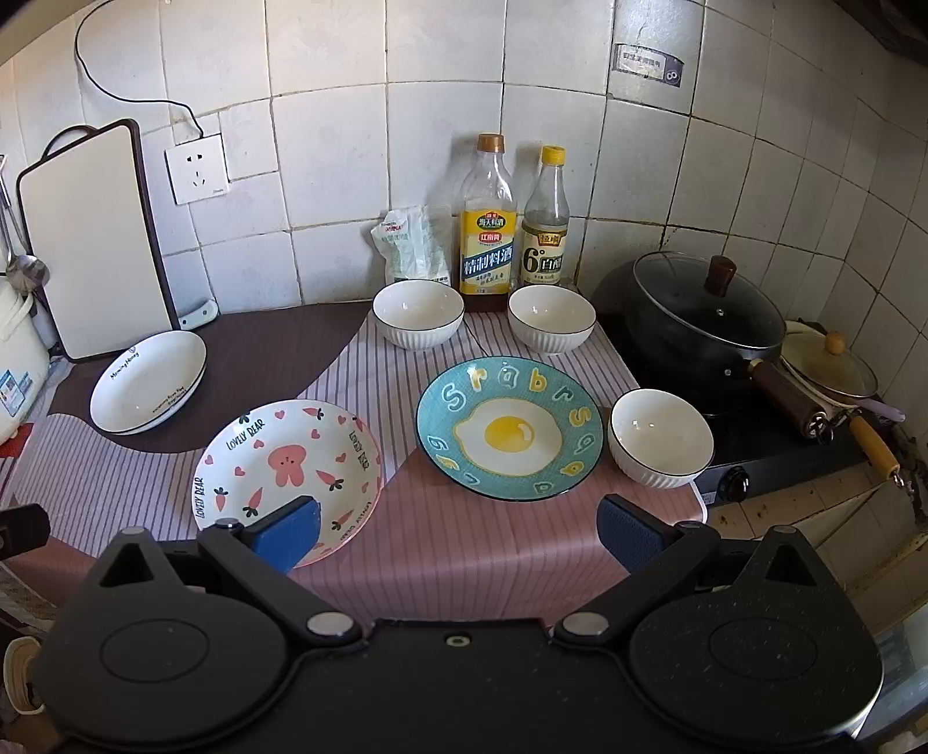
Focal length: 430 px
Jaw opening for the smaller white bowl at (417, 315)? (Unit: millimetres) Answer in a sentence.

For the smaller white bowl at (417, 315), the width is 115 millimetres.

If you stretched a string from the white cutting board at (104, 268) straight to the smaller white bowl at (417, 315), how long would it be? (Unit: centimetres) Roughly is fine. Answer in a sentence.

In the real scene, the white cutting board at (104, 268) and the smaller white bowl at (417, 315) are separated by 50 centimetres, point to point.

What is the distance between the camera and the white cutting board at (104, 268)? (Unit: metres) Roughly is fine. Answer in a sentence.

Measured from the camera, the white cutting board at (104, 268) is 0.46 metres away.

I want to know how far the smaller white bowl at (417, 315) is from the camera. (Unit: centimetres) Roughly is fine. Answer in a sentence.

The smaller white bowl at (417, 315) sits 58 centimetres from the camera.

